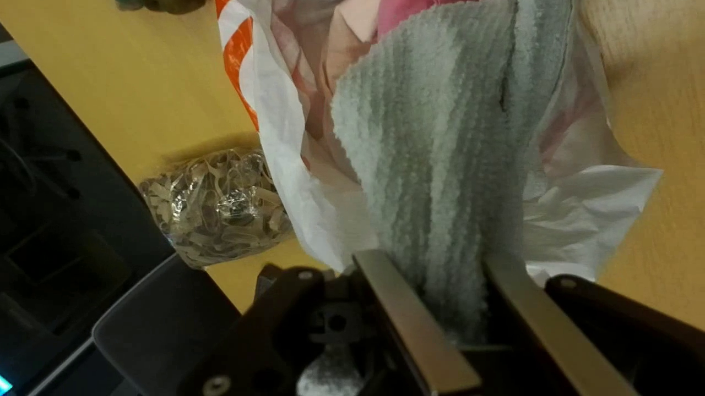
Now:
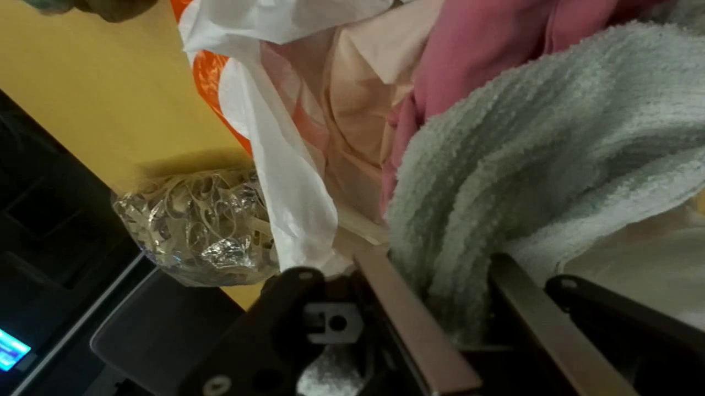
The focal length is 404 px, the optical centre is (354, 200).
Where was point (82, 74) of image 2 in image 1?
[130, 73]
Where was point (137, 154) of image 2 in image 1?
[164, 145]
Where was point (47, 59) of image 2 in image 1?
[104, 61]
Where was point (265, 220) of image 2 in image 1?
[268, 187]
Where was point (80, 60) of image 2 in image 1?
[131, 60]
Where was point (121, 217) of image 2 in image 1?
[144, 195]
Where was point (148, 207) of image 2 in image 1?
[170, 180]
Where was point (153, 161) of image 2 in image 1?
[176, 151]
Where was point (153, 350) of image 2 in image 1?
[150, 345]
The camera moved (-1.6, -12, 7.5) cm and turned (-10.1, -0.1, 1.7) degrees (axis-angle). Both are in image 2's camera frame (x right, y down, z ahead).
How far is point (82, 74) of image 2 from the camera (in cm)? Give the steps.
In image 1: (130, 73)
Lens distortion: small
Without the rotation = (130, 73) rotated by (10.1, 0.1, -1.7) degrees = (109, -3)
Disparity in y = -3 - 74 = -77 px
Pixels from centre = -3 - 200 = -203 px
Depth = (focal length * move down - pixels from centre * move ahead) / disparity = (404 * (-12) - (-203) * 7.5) / (-77) = (-4848 - (-1522.5)) / (-77) = -3325.5 / (-77) = 43.2 cm
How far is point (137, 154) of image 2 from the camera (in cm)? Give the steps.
In image 1: (164, 145)
Lens distortion: small
Without the rotation = (164, 145) rotated by (10.1, 0.1, -1.7) degrees = (155, 76)
Disparity in y = 76 - 154 = -78 px
Pixels from centre = 76 - 200 = -124 px
Depth = (focal length * move down - pixels from centre * move ahead) / disparity = (404 * (-12) - (-124) * 7.5) / (-78) = (-4848 - (-930)) / (-78) = -3918 / (-78) = 50.2 cm
